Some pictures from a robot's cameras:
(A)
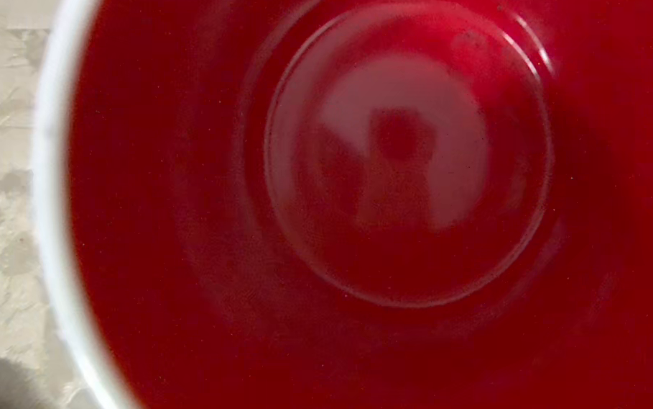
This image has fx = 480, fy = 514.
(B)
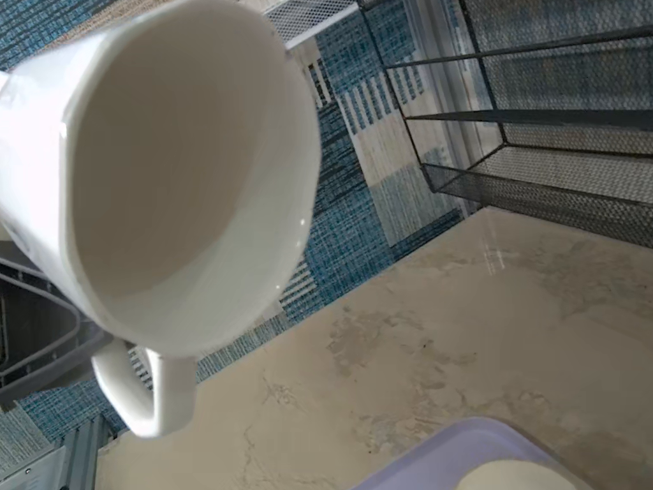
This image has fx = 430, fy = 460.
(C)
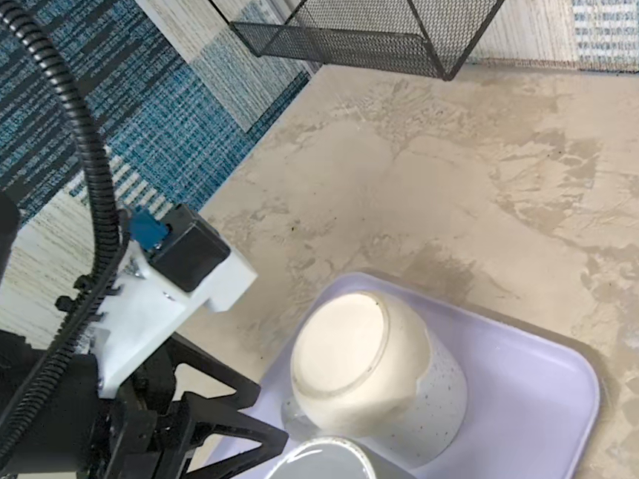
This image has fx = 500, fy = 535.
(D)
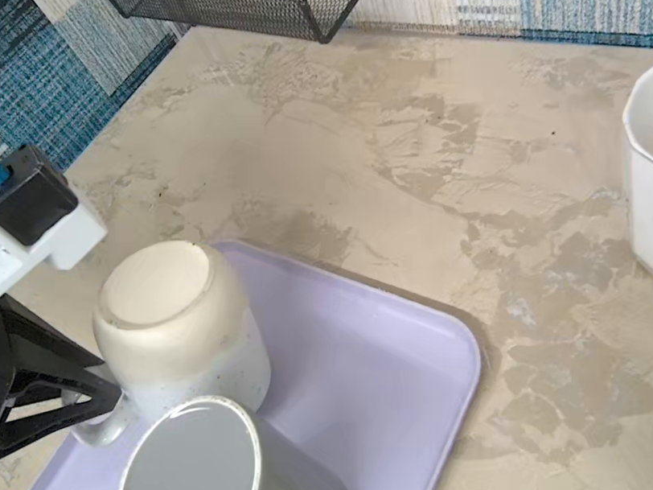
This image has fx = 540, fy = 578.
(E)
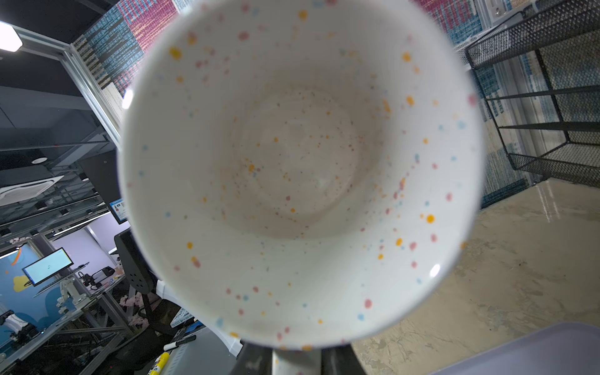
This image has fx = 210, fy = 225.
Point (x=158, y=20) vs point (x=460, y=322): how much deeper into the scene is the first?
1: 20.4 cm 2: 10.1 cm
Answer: 1: 20.4 cm
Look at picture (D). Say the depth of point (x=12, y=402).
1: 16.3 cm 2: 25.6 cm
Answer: 2: 25.6 cm
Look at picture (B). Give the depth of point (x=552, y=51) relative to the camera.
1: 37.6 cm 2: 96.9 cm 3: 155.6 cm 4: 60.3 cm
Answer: 4: 60.3 cm
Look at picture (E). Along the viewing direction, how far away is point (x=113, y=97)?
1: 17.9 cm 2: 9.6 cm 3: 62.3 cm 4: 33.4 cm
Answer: 3: 62.3 cm
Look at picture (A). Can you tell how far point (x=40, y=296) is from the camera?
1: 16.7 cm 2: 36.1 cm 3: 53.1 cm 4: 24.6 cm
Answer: 4: 24.6 cm
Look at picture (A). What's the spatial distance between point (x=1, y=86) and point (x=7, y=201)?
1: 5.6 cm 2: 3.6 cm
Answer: 1: 5.6 cm
